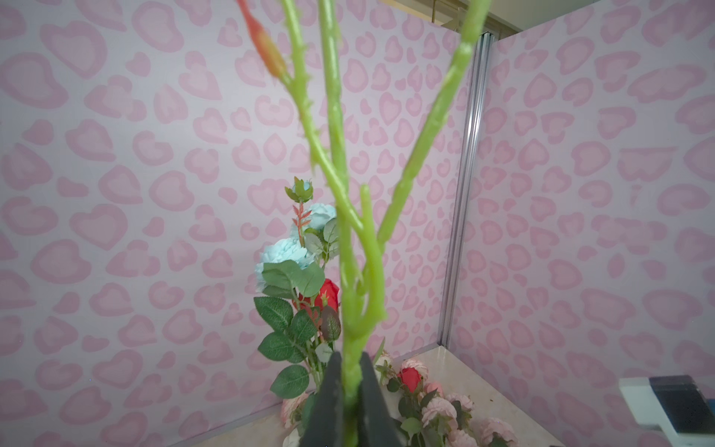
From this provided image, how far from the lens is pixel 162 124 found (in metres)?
0.46

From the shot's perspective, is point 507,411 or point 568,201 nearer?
point 568,201

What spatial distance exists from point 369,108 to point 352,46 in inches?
5.29

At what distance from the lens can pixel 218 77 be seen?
48.5 centimetres

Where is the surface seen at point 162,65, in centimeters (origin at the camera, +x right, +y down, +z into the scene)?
(-32.7, -26.2, 44.2)

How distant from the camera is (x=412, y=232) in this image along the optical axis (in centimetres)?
77.9

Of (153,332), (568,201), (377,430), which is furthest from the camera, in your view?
(568,201)

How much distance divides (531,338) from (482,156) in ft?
1.66

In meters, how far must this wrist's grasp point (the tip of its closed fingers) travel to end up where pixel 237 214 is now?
0.51

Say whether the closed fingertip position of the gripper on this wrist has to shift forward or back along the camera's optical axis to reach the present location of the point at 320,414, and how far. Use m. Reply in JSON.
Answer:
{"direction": "back", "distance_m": 0.029}

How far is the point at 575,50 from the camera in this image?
575mm

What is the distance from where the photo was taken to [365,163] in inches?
26.23

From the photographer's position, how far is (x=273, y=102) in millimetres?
540

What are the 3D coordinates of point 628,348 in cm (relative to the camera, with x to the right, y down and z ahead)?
(59.6, 24.8, 53.1)

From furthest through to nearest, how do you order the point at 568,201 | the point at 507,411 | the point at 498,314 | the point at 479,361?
the point at 479,361 → the point at 498,314 → the point at 507,411 → the point at 568,201

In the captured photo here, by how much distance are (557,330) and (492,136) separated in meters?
0.52

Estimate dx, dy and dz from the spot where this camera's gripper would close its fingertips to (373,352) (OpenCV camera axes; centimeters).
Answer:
(8.2, 33.3, 69.8)

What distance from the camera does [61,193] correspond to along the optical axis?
1.336 ft

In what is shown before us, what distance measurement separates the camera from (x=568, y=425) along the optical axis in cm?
62.7

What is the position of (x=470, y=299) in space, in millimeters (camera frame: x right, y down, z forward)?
(416, 242, 846)

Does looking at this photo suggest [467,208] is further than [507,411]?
Yes

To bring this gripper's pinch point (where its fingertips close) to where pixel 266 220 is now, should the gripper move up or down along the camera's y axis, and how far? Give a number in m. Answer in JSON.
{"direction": "up", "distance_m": 0.056}

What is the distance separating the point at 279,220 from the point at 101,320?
0.36m

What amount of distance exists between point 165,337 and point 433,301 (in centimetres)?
77.3

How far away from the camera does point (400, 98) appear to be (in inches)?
26.82

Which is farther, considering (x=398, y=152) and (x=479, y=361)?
(x=479, y=361)

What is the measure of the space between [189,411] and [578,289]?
0.94m
